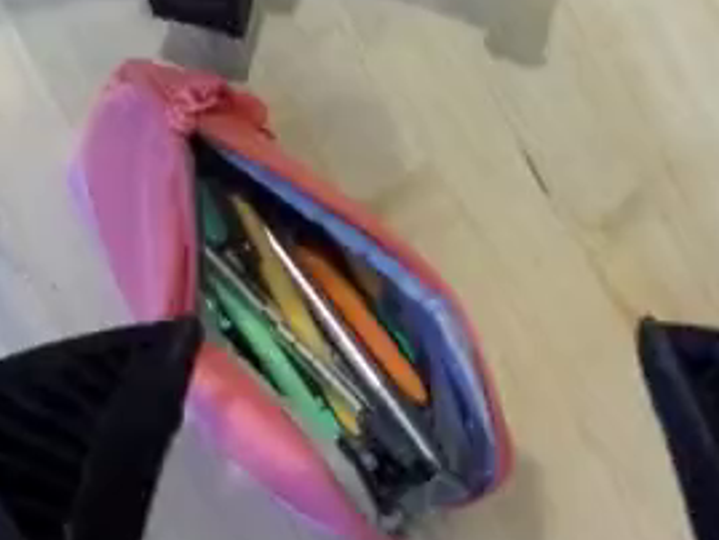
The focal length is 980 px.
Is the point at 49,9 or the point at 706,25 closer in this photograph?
the point at 49,9

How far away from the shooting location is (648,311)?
0.47 meters

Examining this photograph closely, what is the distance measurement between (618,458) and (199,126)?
0.25 m

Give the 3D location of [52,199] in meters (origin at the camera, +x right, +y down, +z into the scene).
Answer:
(-0.133, -0.031, 0.431)

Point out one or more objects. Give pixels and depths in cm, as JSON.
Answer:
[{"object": "open bag", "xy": [295, 332], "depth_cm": 40.7}]

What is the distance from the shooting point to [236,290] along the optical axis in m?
0.40

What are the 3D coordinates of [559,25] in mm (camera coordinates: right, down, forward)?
(101, -123, 485)

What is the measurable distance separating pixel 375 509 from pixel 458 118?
0.20 metres

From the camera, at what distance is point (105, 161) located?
1.285 ft

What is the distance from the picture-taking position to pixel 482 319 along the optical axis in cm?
45.8

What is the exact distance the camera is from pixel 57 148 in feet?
1.43

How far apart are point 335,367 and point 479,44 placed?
0.18 m

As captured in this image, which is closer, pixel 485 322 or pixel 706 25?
pixel 485 322

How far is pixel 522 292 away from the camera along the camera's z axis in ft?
1.52

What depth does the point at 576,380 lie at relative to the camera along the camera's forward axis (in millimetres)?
462

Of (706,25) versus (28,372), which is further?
(706,25)

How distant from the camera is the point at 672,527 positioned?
1.513 feet

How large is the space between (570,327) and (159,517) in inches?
8.12
